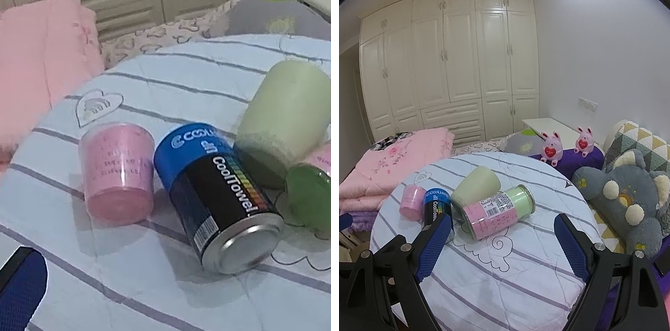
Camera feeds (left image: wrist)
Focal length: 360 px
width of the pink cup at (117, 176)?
~5.6 centimetres
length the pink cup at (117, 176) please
~8.3 centimetres
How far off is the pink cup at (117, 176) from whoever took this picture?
~26.3 centimetres
